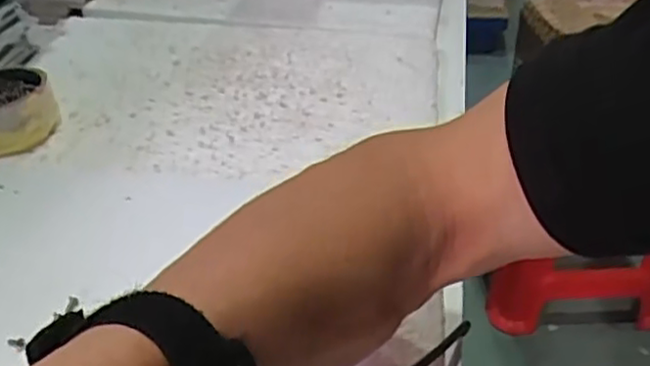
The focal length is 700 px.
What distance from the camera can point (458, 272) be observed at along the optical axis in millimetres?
312

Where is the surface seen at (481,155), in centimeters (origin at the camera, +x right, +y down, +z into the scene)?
(6.4, -1.1, 29.2)

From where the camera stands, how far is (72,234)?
18.23 inches

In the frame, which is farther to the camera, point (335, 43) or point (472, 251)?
point (335, 43)

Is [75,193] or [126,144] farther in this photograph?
[126,144]

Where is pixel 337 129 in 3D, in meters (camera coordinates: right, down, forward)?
(0.010, -0.044, 0.579)

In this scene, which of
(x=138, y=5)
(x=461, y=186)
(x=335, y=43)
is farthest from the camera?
(x=138, y=5)

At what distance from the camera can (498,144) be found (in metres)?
0.287

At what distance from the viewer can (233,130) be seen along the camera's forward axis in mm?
587

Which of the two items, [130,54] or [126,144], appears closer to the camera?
[126,144]

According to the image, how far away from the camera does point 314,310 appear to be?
23.9 cm

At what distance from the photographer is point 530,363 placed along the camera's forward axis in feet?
4.636

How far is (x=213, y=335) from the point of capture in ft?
0.633

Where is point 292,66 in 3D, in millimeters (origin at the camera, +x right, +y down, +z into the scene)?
(-32, -114, 681)

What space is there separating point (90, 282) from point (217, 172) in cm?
13.5

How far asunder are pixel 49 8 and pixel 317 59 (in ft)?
1.197

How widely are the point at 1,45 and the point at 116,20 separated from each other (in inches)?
6.16

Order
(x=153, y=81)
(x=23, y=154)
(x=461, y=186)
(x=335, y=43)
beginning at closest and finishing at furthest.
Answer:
(x=461, y=186) → (x=23, y=154) → (x=153, y=81) → (x=335, y=43)

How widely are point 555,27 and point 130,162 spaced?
3.372ft

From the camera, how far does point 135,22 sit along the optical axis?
2.577 feet

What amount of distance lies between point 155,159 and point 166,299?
359 mm

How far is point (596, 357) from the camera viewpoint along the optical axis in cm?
142.2

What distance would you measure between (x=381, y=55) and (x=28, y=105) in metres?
0.335
